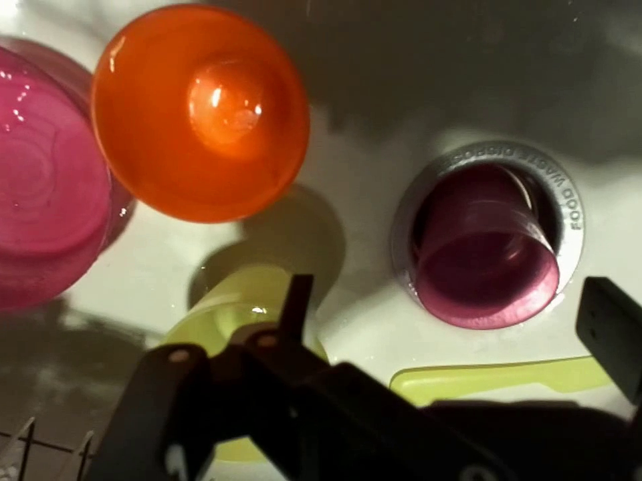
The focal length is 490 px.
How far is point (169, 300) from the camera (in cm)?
27.8
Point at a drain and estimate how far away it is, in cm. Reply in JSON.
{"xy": [546, 184], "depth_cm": 27.7}
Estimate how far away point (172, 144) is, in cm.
21.6
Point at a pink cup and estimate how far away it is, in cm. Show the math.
Pixel: (487, 278)
Edge pixels: (440, 183), (511, 325)
Size in the image = √((511 − 440)² + (325 − 183)²) = 159 px
Actual size ≈ 9.6 cm
Depth = focal length × actual size ÷ size in the image = 490 × 9.6 ÷ 159 = 29.6 cm
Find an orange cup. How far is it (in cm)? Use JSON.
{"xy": [198, 101], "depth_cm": 24.7}
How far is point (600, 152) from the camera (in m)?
0.271
